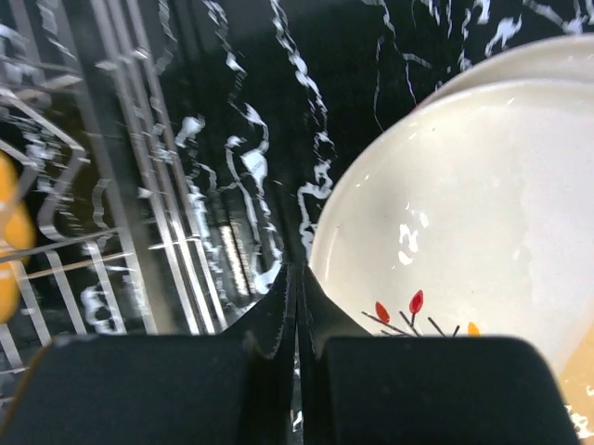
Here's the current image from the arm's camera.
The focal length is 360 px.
Operator: Is the dish rack near (131, 238) on the right-hand or left-hand side of the cream plate near (558, 57) in this picture?
Robot: left
Operator: Judging by the image, which way, down or up, should the cream plate near (558, 57) go to reach the dish rack near (131, 238)?
Robot: down
